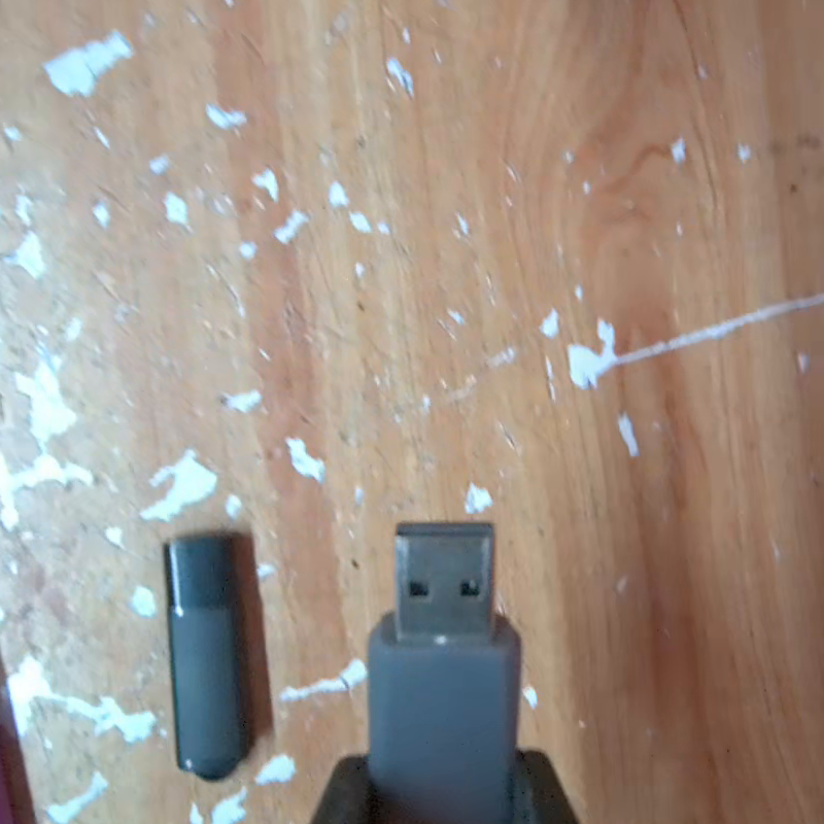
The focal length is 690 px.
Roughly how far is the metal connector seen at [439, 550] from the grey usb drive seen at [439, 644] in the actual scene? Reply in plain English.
Somewhere around 1 cm.

